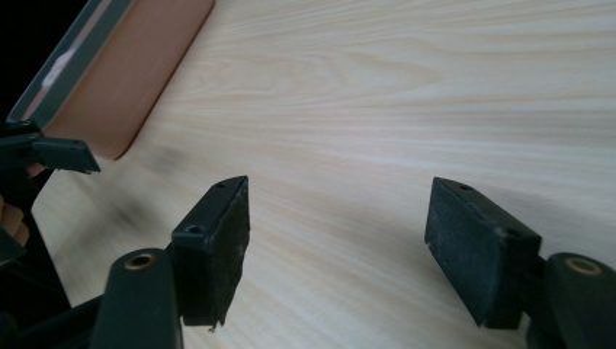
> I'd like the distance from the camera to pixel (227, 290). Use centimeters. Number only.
7.8
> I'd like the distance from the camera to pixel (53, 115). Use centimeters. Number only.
29.9
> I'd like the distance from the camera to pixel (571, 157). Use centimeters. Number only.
10.8
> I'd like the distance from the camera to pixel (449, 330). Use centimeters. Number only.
10.8
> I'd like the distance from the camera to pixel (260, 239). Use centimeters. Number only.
17.9
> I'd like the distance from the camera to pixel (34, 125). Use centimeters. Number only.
24.0
